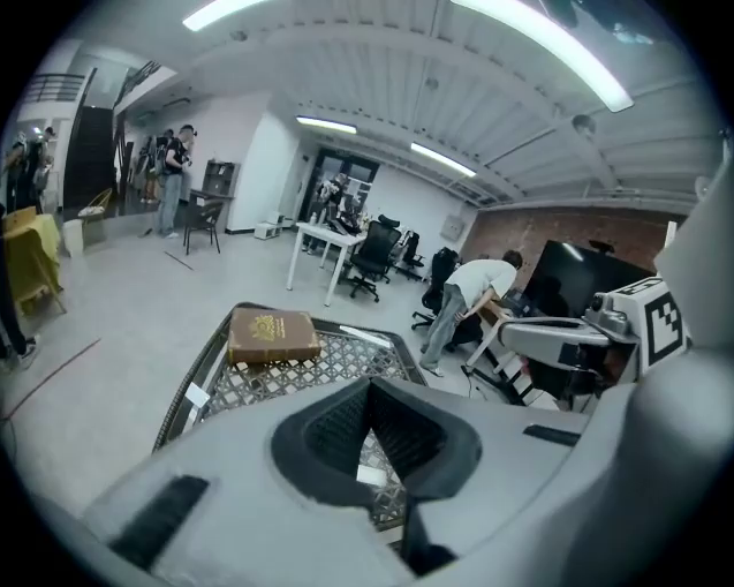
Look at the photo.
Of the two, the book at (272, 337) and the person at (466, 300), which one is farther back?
the person
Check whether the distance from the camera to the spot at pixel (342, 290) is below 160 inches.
yep
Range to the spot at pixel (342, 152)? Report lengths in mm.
about 4135 millimetres
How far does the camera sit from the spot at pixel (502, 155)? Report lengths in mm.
about 1843 millimetres
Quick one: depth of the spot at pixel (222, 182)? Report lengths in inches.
about 91.2 inches
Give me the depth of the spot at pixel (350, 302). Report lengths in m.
about 2.200 metres
